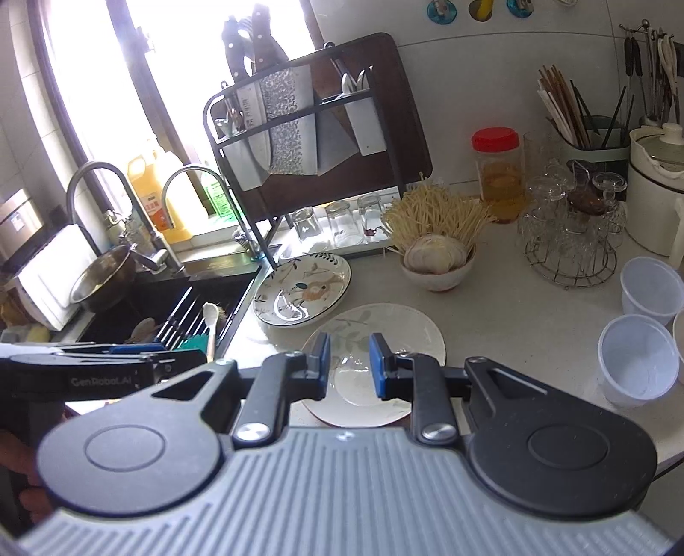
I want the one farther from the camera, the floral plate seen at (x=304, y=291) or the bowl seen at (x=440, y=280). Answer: The floral plate, it's more distant.
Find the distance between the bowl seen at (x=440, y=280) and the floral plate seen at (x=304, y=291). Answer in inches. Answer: Around 10.1 inches, point to point.
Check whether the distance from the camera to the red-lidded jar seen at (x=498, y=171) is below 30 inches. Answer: Yes
